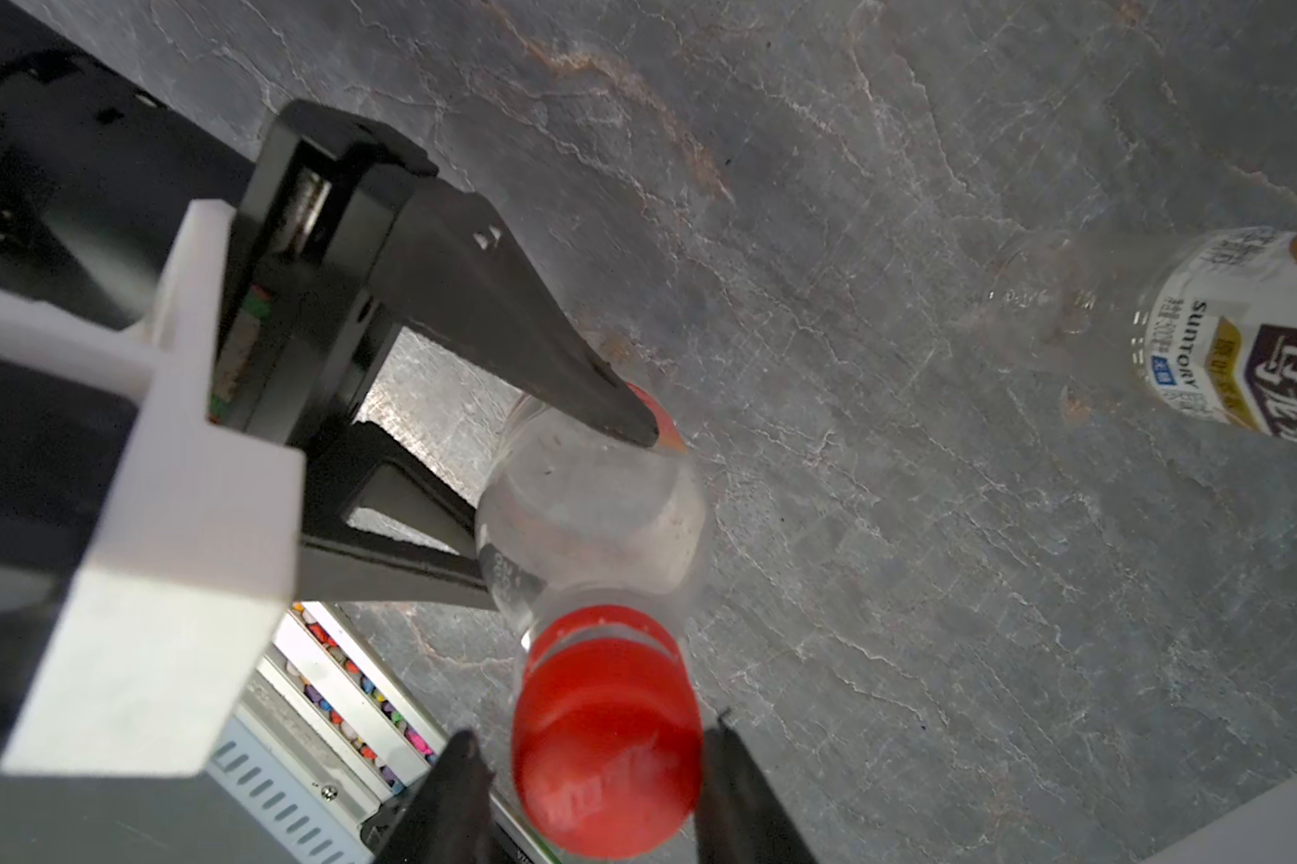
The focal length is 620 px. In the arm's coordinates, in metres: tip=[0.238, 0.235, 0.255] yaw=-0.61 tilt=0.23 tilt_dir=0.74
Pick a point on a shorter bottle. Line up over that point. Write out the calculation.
Shorter bottle: at (587, 785)
Going straight down, the gripper lands at: (593, 772)
Gap right in the image ~ -0.001 m
Gap up in the image ~ 0.004 m
Image right, in the arm's axes = (cos(yaw), sin(yaw)) = (cos(-0.61), sin(-0.61)) = (0.820, -0.573)
Image up, in the arm's axes = (-sin(yaw), cos(yaw)) = (0.573, 0.820)
Move = gap right * image right + gap up * image up = -0.001 * (0.820, -0.573) + 0.004 * (0.573, 0.820) = (0.001, 0.004) m
Goal = tip + move = (0.238, 0.235) + (0.001, 0.004) = (0.239, 0.239) m
Length of the move = sqrt(0.001**2 + 0.004**2) = 0.004 m
Already lined up (within 0.02 m)? 0.004 < 0.02, so yes
